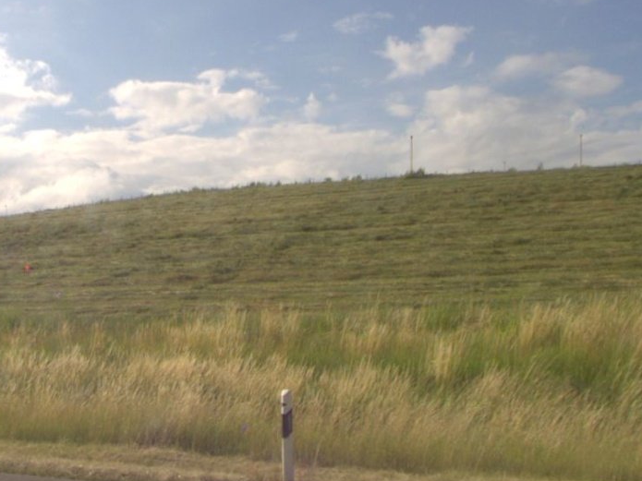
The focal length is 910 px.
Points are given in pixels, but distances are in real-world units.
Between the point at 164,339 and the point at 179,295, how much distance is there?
12153 millimetres

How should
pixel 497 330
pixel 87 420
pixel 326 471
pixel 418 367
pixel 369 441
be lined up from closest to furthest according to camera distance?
pixel 326 471 < pixel 369 441 < pixel 87 420 < pixel 418 367 < pixel 497 330

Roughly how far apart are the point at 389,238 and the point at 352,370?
27.0m

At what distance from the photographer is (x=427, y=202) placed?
63.7 metres

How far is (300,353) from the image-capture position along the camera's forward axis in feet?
71.6

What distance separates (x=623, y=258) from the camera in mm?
36125

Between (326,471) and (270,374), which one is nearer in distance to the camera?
(326,471)

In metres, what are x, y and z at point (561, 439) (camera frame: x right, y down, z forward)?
(2.96, 2.45, 12.18)

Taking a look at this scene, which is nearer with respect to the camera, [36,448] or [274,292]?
[36,448]

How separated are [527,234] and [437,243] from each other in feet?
13.2

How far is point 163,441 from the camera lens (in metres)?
13.1

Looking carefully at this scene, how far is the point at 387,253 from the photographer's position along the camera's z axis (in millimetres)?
41736

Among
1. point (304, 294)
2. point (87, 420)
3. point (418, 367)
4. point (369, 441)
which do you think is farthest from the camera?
point (304, 294)

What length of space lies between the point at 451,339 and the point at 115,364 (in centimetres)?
839

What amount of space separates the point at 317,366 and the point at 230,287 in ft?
52.9

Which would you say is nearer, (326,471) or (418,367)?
(326,471)

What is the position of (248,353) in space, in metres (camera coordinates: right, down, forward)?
(-1.74, 2.61, 22.07)

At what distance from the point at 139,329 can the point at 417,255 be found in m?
15.6

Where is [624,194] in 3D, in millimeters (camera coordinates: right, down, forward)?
(16373, -2243, 55617)

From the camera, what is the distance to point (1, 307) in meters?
36.4

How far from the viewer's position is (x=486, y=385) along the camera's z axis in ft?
56.0

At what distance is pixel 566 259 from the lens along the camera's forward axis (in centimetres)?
3666

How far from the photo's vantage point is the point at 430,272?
35878 millimetres
